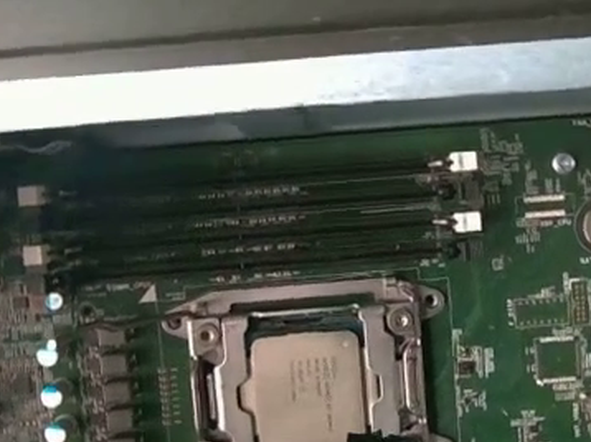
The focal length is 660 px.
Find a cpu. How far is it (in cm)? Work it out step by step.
Position in the image: (306, 380)
Opposite edges: (239, 399), (361, 388)
Apparent size = √((361 - 239)² + (399 - 388)²) = 122 px
Real size ≈ 4.5 cm
Depth = focal length · real size / apparent size = 660 · 4.5 / 122 = 24.3 cm
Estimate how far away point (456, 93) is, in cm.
9.2
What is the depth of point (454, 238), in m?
0.24
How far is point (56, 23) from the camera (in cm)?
8.8
